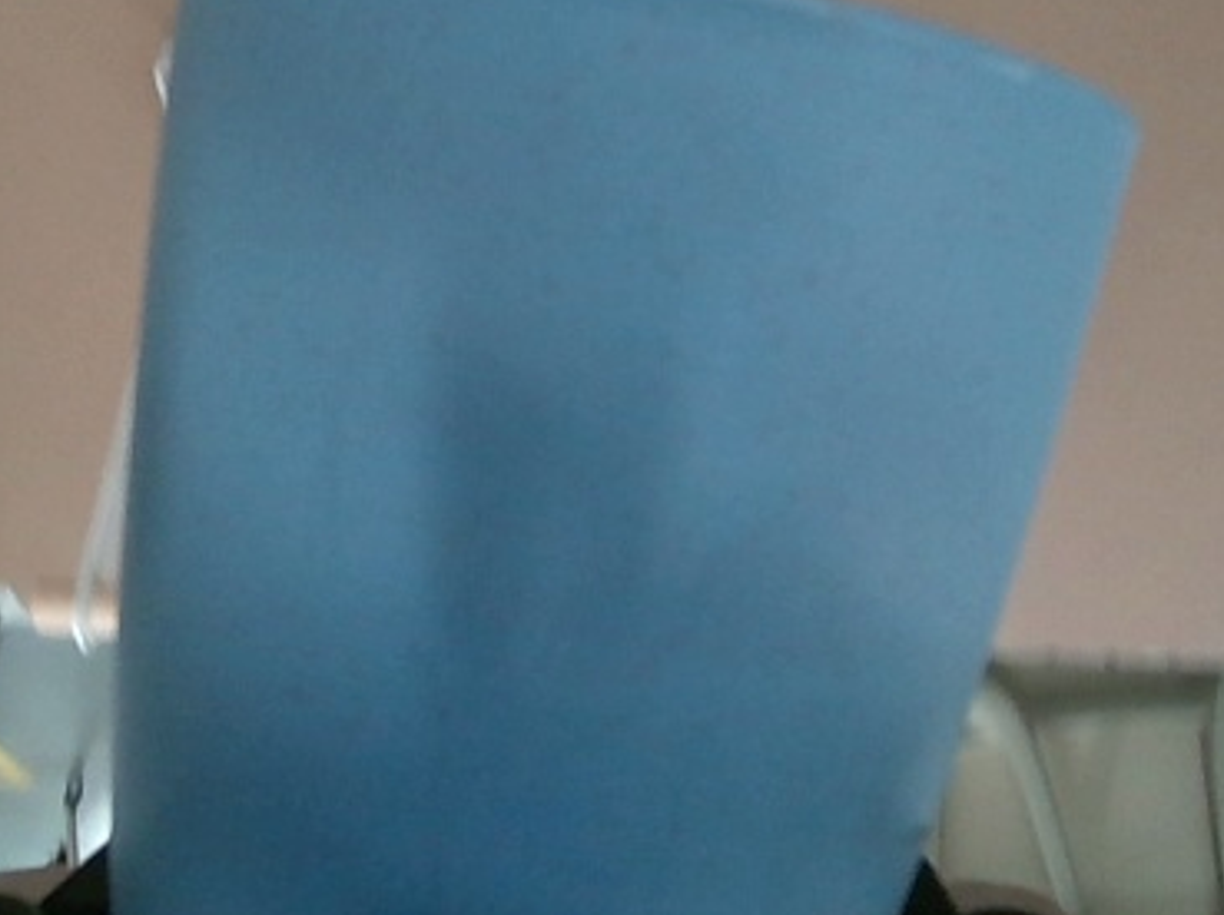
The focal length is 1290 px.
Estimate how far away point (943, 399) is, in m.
0.086
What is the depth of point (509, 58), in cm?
7.3
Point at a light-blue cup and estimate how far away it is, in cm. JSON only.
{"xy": [618, 309], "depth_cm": 7.7}
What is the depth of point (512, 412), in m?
0.080
